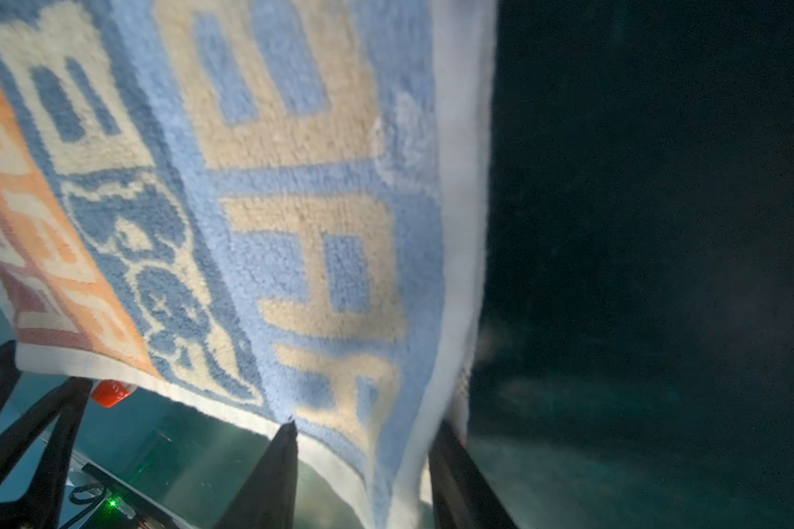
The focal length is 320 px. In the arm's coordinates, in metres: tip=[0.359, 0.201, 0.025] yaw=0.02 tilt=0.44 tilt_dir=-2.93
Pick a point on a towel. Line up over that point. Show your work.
Towel: pixel (203, 176)
Spot straight below the gripper: (357, 429)
Error right in the image ~ -0.040 m
Error up in the image ~ 0.070 m
Image right, in the arm's axes = (cos(yaw), sin(yaw)) = (cos(0.02), sin(0.02)) = (1.000, 0.020)
Image up, in the arm's axes = (-sin(yaw), cos(yaw)) = (-0.020, 1.000)
Move = error right * image right + error up * image up = -0.040 * (1.000, 0.020) + 0.070 * (-0.020, 1.000) = (-0.041, 0.069) m
Goal = tip + move = (0.359, 0.201) + (-0.041, 0.069) = (0.318, 0.270) m
Length of the move = sqrt((-0.041)**2 + 0.069**2) = 0.080 m
Lined up before the move (within 0.02 m)? 0.080 >= 0.02, so no
